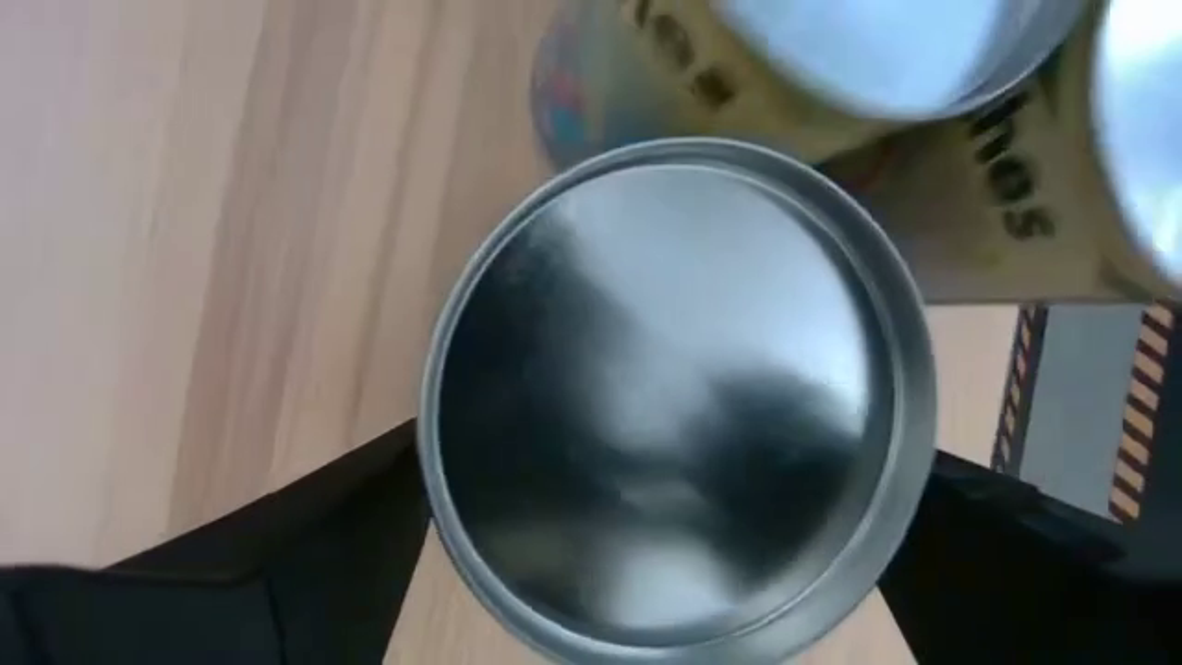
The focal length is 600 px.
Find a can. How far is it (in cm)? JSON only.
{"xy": [678, 403], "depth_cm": 8.2}
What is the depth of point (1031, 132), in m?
0.09
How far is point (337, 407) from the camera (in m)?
0.20
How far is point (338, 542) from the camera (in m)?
0.07
